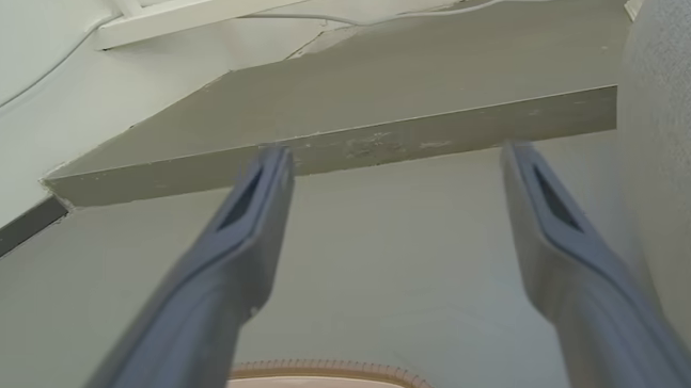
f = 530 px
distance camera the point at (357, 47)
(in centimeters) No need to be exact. It's roughly 88cm from the lens.
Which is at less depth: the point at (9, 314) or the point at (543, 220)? The point at (543, 220) is the nearer one.
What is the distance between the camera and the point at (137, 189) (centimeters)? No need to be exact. The depth is 88cm.
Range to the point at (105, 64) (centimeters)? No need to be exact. Depth: 86cm.
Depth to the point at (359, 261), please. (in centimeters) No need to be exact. Estimated at 65cm.
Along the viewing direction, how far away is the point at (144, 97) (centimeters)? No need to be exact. That's 93cm.
